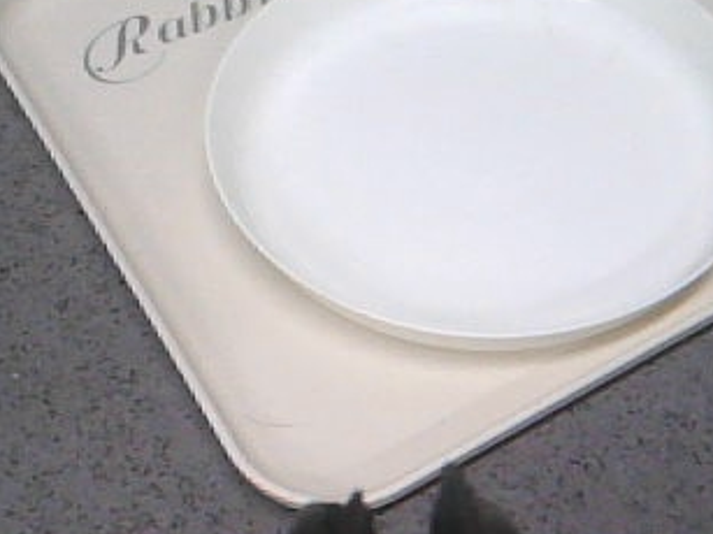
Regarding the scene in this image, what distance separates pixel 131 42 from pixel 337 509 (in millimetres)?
341

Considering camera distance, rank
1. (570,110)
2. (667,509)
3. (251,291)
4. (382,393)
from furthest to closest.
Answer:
1. (570,110)
2. (251,291)
3. (382,393)
4. (667,509)

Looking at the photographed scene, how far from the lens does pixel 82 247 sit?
37.3cm

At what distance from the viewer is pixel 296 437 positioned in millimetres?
324

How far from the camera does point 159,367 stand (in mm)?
342

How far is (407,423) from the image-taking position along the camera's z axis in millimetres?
324

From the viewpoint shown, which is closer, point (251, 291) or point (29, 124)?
point (251, 291)

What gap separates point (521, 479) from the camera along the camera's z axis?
12.33 inches

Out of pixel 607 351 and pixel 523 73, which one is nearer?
pixel 607 351

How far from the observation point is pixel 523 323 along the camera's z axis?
1.114 feet

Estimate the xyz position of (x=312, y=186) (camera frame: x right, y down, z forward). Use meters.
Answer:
(-0.014, -0.026, 0.377)

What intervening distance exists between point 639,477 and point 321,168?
5.77 inches

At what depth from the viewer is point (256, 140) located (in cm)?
38.8

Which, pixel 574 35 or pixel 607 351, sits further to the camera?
pixel 574 35

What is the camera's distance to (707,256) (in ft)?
1.108

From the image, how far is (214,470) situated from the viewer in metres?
0.320

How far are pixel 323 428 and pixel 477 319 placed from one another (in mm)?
57

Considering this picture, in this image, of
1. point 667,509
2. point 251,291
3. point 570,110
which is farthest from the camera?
point 570,110

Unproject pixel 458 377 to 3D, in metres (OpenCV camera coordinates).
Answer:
(0.030, 0.033, 0.333)

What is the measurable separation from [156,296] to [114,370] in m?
0.028

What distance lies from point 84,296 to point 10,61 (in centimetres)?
10.9

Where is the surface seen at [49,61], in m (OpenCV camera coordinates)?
(-0.111, -0.074, 0.426)

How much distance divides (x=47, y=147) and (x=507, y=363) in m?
0.167
